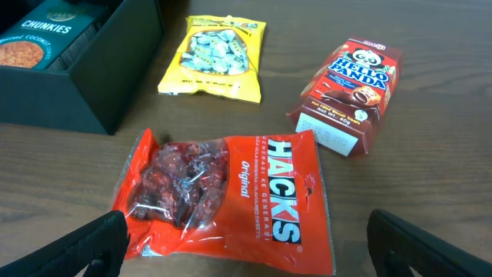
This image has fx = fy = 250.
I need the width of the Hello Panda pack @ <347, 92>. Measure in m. About 0.075 m
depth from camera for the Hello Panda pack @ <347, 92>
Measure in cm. About 23.3 cm
